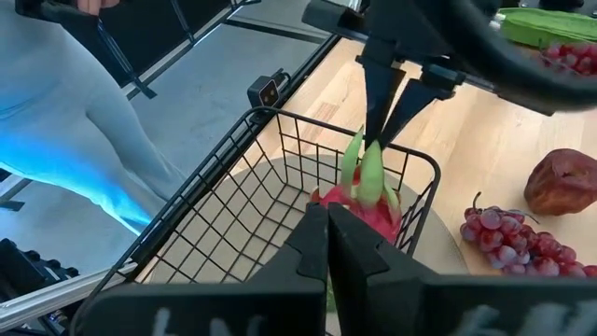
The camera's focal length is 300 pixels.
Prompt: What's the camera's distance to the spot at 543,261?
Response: I'd estimate 295 millimetres.

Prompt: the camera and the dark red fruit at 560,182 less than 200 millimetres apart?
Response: No.

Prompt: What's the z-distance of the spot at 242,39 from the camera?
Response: The depth is 2383 millimetres.

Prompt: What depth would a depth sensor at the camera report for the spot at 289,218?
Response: About 401 millimetres from the camera.

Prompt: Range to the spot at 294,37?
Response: Estimated at 2282 millimetres.

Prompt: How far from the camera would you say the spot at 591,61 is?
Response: The depth is 448 millimetres.

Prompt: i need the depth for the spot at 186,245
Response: It's about 396 millimetres away.

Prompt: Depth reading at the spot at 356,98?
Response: That's 527 millimetres.

